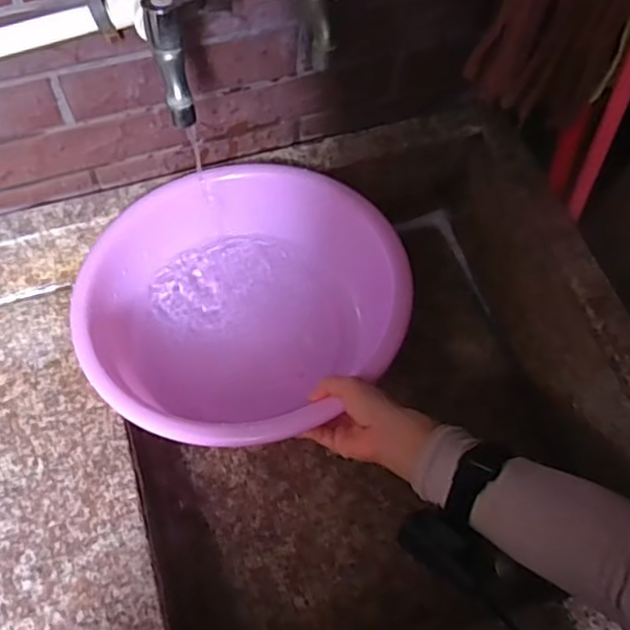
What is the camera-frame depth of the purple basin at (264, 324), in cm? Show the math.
Edge pixels: (70, 306), (412, 306)
True size parallel to the image plane ≈ 36.7 cm
Size in the image = 412 − 70 = 342 px
Focal length ≈ 610 px
Depth = focal length × true size / size in the image = 610 × 36.7 / 342 = 65.5 cm
